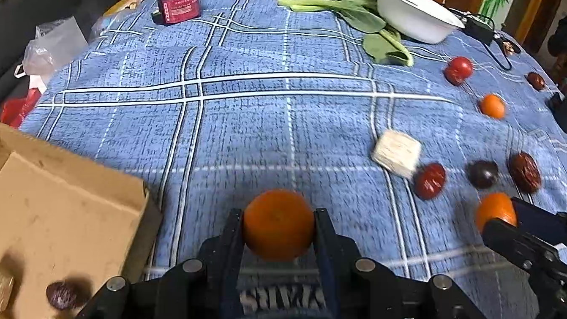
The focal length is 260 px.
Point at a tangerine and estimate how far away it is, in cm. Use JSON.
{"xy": [278, 222], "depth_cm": 10.5}
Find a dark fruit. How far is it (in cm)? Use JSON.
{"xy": [482, 173], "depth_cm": 16.3}
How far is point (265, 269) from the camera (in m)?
0.133
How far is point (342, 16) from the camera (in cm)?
33.2
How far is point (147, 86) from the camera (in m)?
0.213
